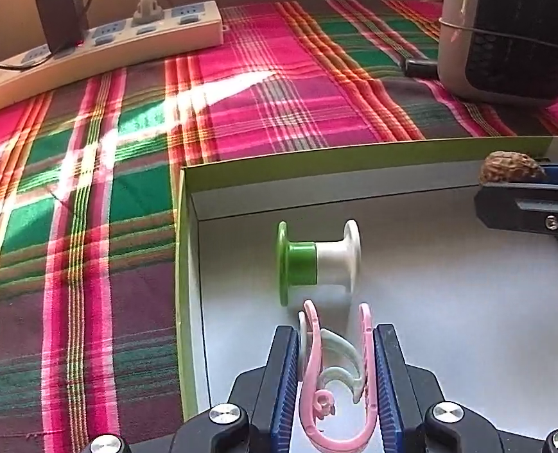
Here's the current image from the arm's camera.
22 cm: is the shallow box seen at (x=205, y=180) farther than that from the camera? nope
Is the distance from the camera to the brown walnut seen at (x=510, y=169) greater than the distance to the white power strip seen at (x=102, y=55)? nope
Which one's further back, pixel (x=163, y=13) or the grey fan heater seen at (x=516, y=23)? pixel (x=163, y=13)
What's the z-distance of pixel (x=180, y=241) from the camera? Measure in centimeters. 14.8 cm
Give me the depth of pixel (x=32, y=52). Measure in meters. 0.325 m
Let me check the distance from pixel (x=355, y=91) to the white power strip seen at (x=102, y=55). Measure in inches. 9.0 in
